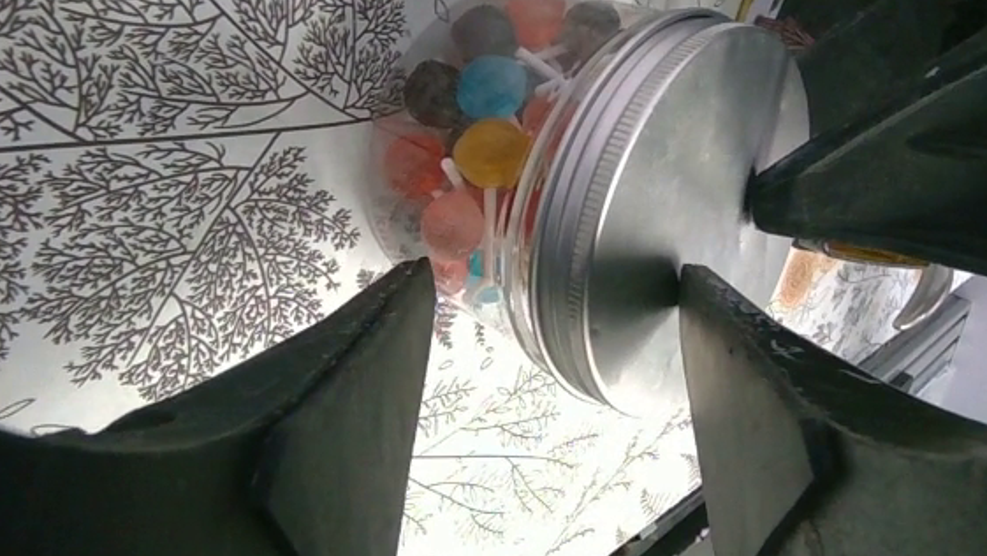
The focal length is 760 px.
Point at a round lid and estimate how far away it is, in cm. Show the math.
Location: (694, 115)
Edges: (602, 402), (734, 24)
Size in the image = √((734 − 602)² + (402 − 24)²) = 400 px
True size ≈ 7.5 cm
Distance = focal length × true size ÷ size in the image = 760 × 7.5 ÷ 400 = 14.2 cm
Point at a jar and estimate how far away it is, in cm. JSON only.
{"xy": [579, 141], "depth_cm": 13.0}
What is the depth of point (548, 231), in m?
0.13
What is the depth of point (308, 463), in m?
0.08
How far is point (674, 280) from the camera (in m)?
0.15
